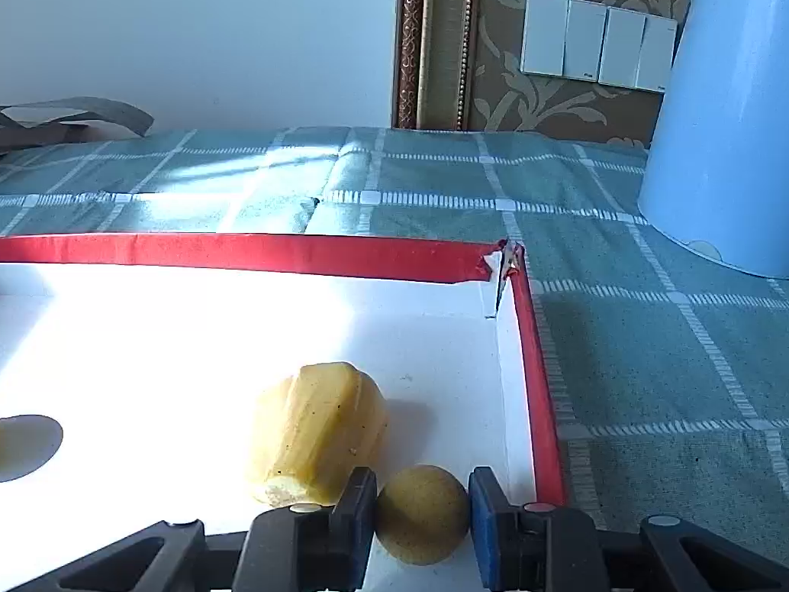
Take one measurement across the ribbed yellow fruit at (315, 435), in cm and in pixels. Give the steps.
Actual size ≈ 4.2 cm
Edge pixels: (251, 427), (382, 444)
Size in pixels = √((382 - 251)² + (444 - 427)²) = 132 px
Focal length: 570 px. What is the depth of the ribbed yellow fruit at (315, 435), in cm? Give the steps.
Depth = focal length × actual size / size in pixels = 570 × 4.2 / 132 = 18.1 cm
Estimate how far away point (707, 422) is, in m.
0.219
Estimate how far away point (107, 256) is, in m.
0.252
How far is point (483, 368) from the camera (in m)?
0.231
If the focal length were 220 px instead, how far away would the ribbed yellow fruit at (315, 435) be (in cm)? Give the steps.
Depth = focal length × actual size / size in pixels = 220 × 4.2 / 132 = 7.0 cm
